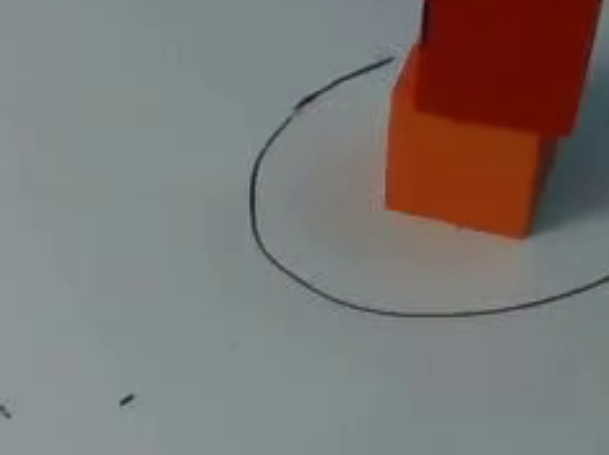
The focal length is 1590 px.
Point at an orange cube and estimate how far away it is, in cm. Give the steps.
Position in the image: (461, 172)
Endpoints: (389, 123), (548, 172)
Size in pixels = √((548 - 389)² + (172 - 123)²) = 166 px
Actual size ≈ 5.3 cm
Depth = focal length · actual size / size in pixels = 1590 · 5.3 / 166 = 50.8 cm
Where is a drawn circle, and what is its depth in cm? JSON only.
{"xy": [368, 258], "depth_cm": 52.6}
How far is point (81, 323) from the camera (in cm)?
51.2
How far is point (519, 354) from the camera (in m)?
0.500
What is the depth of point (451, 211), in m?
0.530
